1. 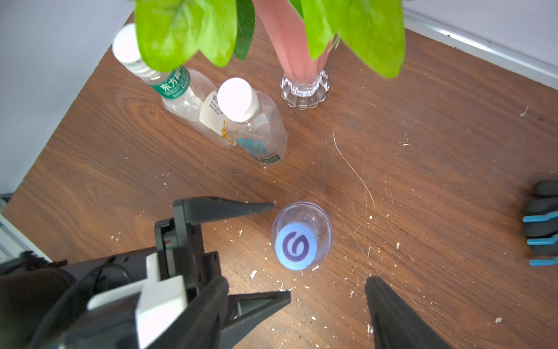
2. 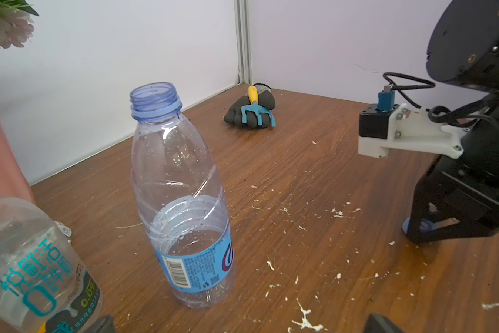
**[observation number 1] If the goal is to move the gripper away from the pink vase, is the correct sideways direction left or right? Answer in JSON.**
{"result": "left"}

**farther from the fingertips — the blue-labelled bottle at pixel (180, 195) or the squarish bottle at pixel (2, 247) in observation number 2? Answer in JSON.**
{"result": "squarish bottle"}

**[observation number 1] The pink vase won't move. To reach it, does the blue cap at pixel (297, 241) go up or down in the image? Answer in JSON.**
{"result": "up"}

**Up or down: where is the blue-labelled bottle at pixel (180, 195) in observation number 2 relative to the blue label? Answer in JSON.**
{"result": "up"}

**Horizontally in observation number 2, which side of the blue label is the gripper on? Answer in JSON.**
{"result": "right"}

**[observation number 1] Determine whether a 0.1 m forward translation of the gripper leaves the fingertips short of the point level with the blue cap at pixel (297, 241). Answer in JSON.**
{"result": false}

